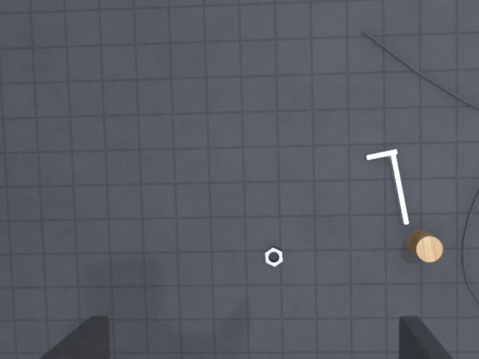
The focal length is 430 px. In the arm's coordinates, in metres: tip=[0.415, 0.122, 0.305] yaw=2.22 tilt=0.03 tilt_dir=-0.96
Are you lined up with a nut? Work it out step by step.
Nut: pixel (269, 259)
Going straight down, the gripper lands at: (282, 220)
Offset right in the picture ~ -0.013 m
Offset up in the picture ~ -0.038 m
Picture right, in the arm's axes = (cos(yaw), sin(yaw)) = (cos(2.22), sin(2.22)) = (-0.605, 0.797)
Picture up, in the arm's axes = (-sin(yaw), cos(yaw)) = (-0.797, -0.605)
Move = offset right * picture right + offset up * picture up = -0.013 * (-0.605, 0.797) + (-0.038) * (-0.797, -0.605) = (0.038, 0.013) m
Target = tip + move = (0.415, 0.122) + (0.038, 0.013) = (0.453, 0.135) m
Distance to move = sqrt(0.038**2 + 0.013**2) = 0.040 m
Lined up (within 0.02 m)? 0.040 >= 0.02, so no
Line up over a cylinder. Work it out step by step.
Cylinder: pixel (424, 245)
Going straight down, the gripper lands at: (282, 220)
Offset right in the picture ~ 0.127 m
Offset up in the picture ~ -0.018 m
Picture right, in the arm's axes = (cos(yaw), sin(yaw)) = (cos(2.22), sin(2.22)) = (-0.605, 0.797)
Picture up, in the arm's axes = (-sin(yaw), cos(yaw)) = (-0.797, -0.605)
Move = offset right * picture right + offset up * picture up = 0.127 * (-0.605, 0.797) + (-0.018) * (-0.797, -0.605) = (-0.062, 0.112) m
Target = tip + move = (0.415, 0.122) + (-0.062, 0.112) = (0.353, 0.234) m
Distance to move = sqrt((-0.062)**2 + 0.112**2) = 0.128 m
Lined up already (within 0.02 m)? 0.128 >= 0.02, so no
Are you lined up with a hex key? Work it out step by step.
Hex key: pixel (396, 179)
Going straight down, the gripper lands at: (282, 220)
Offset right in the picture ~ 0.107 m
Offset up in the picture ~ 0.040 m
Picture right, in the arm's axes = (cos(yaw), sin(yaw)) = (cos(2.22), sin(2.22)) = (-0.605, 0.797)
Picture up, in the arm's axes = (-sin(yaw), cos(yaw)) = (-0.797, -0.605)
Move = offset right * picture right + offset up * picture up = 0.107 * (-0.605, 0.797) + 0.040 * (-0.797, -0.605) = (-0.097, 0.061) m
Target = tip + move = (0.415, 0.122) + (-0.097, 0.061) = (0.318, 0.183) m
Distance to move = sqrt((-0.097)**2 + 0.061**2) = 0.115 m
Lined up (within 0.02 m)? 0.115 >= 0.02, so no
